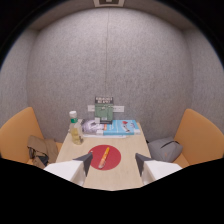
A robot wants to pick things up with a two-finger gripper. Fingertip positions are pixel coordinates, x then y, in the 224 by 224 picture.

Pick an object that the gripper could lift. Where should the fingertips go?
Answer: [[101, 157], [108, 158]]

